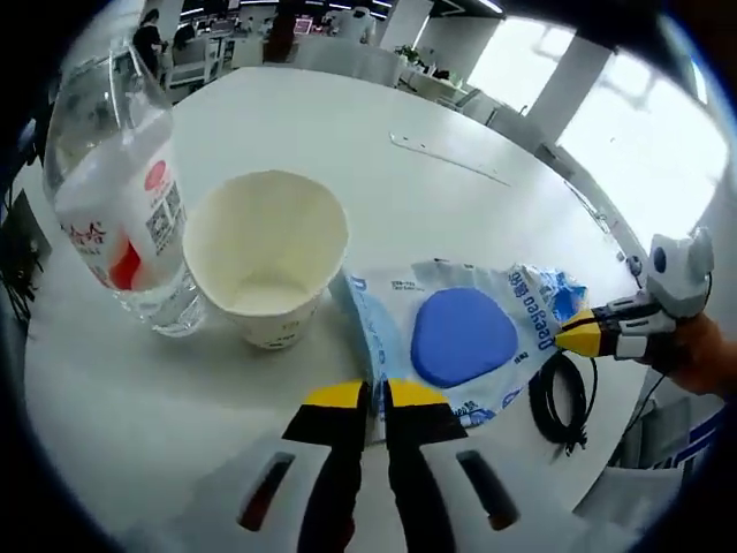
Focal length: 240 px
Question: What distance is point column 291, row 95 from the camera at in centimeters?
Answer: 39.4 cm or so.

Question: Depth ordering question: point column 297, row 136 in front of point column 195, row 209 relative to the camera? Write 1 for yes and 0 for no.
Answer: 0

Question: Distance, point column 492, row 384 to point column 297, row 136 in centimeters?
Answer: 35.8 cm

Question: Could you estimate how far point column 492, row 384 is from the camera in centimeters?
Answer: Around 15.7 cm.

